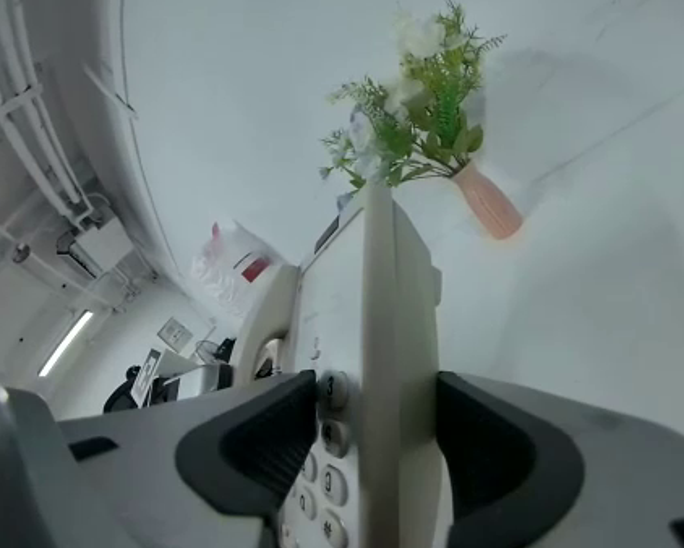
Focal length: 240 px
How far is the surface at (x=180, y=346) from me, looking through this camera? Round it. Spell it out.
four hundred thirteen centimetres
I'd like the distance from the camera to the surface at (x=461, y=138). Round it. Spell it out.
twenty-six centimetres
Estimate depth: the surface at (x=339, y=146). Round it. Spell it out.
thirty-five centimetres
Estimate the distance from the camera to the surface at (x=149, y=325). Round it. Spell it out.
four hundred three centimetres
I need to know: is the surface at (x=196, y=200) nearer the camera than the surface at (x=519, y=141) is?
no
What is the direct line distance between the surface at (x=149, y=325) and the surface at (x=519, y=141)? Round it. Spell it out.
five hundred fifty-three centimetres
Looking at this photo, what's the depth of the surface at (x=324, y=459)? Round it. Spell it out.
ten centimetres
